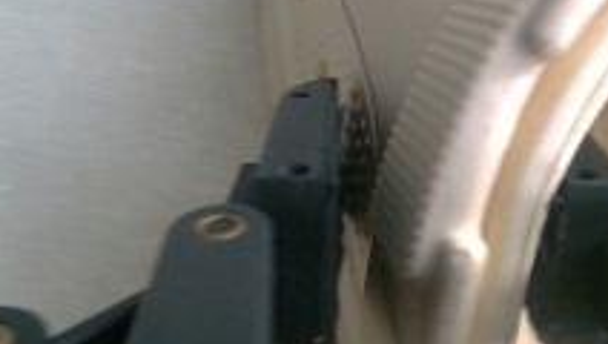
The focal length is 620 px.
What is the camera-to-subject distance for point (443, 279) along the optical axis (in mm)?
76

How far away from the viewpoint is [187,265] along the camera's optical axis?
0.233 ft

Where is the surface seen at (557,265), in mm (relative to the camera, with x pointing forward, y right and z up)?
(79, 33, -12)

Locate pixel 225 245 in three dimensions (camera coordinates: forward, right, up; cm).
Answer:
(7.4, -0.9, -0.8)

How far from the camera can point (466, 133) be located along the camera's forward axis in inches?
2.80

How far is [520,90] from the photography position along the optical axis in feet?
0.229

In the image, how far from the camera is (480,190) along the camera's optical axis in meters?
0.073

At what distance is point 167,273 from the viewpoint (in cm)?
7.0

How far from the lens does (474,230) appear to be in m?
0.075

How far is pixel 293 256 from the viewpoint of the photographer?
0.279 ft

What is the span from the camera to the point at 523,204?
75 mm

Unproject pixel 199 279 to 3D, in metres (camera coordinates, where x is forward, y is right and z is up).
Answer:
(0.068, -0.011, -0.011)
